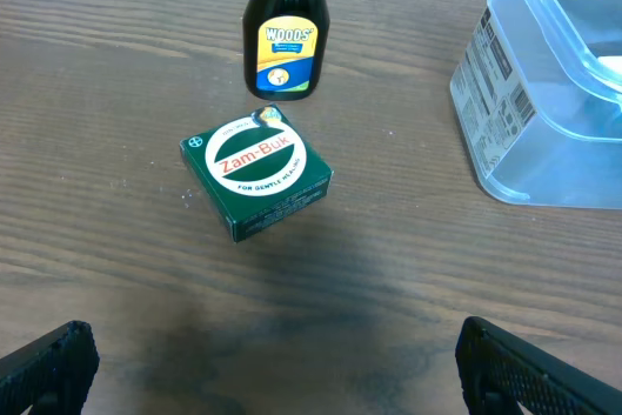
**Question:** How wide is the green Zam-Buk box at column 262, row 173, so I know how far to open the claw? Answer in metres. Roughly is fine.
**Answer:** 0.06 m

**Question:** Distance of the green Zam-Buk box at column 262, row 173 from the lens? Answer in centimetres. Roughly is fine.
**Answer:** 21 cm

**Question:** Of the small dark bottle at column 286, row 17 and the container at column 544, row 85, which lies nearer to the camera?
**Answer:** The container

